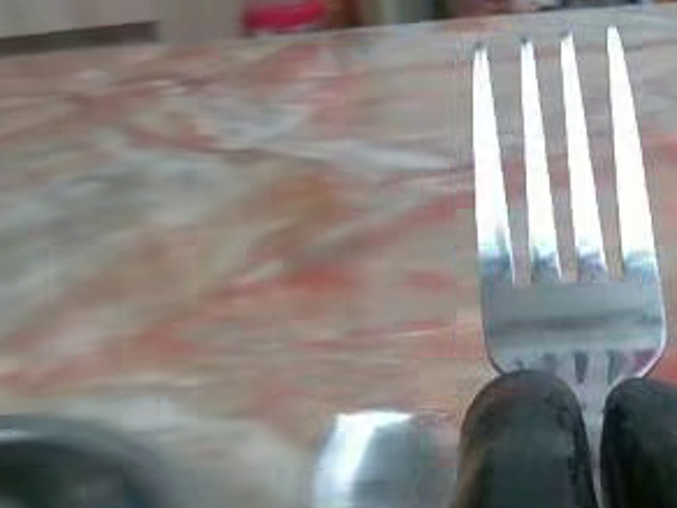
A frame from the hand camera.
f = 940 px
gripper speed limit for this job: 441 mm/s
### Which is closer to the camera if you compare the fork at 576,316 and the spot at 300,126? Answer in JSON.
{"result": "fork at 576,316"}

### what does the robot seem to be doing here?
picking up or placing a fork

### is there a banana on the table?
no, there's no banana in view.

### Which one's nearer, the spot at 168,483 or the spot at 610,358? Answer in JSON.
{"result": "spot at 610,358"}

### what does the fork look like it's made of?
shiny metal

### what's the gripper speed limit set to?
the gripper speed limit is 441 mm/s.

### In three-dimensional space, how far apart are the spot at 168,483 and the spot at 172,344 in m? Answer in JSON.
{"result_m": 0.155}

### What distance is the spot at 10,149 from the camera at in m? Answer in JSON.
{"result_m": 0.619}

